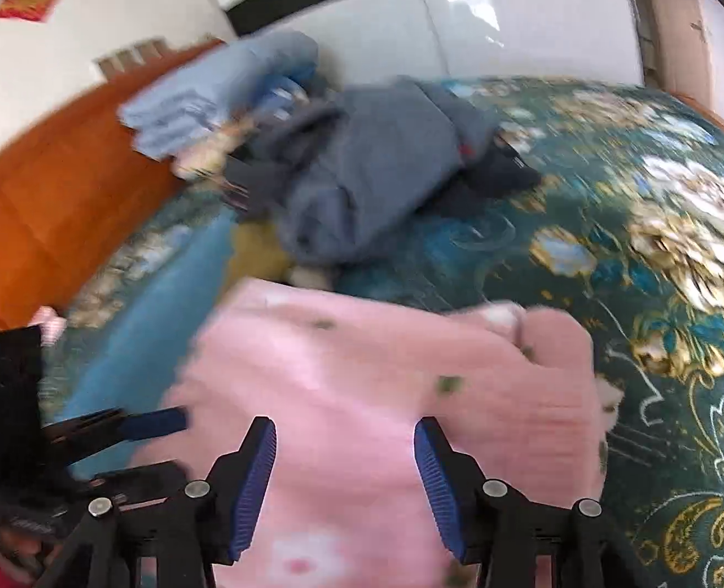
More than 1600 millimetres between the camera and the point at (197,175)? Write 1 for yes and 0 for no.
0
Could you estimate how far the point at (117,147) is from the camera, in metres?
about 0.897 metres
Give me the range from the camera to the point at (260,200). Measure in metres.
about 0.447 metres
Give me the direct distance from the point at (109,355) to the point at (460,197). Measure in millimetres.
about 617 millimetres
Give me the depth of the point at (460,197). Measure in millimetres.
about 385 millimetres
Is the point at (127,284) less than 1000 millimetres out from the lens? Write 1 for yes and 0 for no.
1
